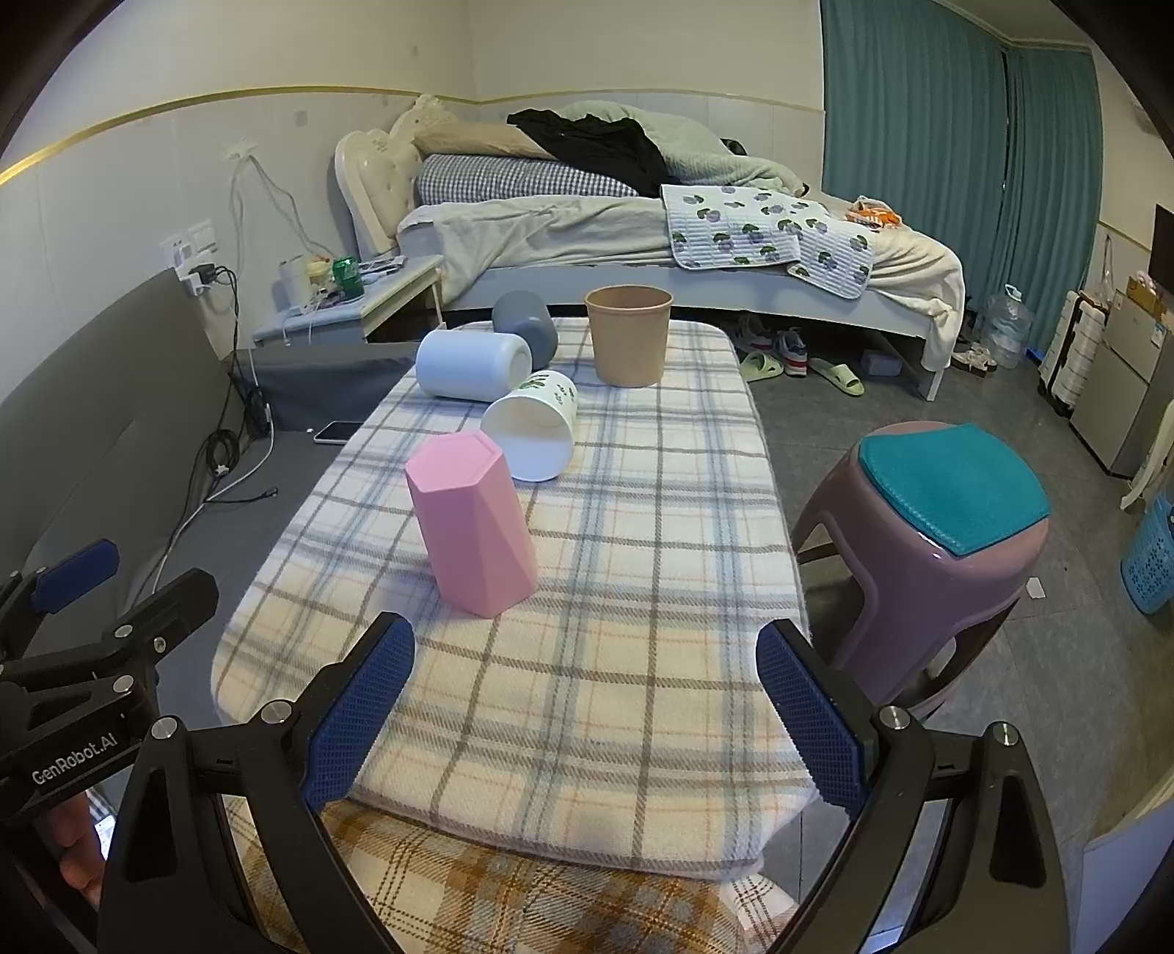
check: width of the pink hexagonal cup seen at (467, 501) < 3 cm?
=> nope
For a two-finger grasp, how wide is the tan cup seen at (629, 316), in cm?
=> 7.4 cm, roughly.
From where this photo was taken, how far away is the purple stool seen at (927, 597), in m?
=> Roughly 0.347 m from the viewpoint.
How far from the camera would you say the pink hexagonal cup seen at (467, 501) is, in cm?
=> Depth: 21.4 cm.
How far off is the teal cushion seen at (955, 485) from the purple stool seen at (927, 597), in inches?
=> It's about 5.6 in.
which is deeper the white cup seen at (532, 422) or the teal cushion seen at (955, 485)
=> Looks like the teal cushion.
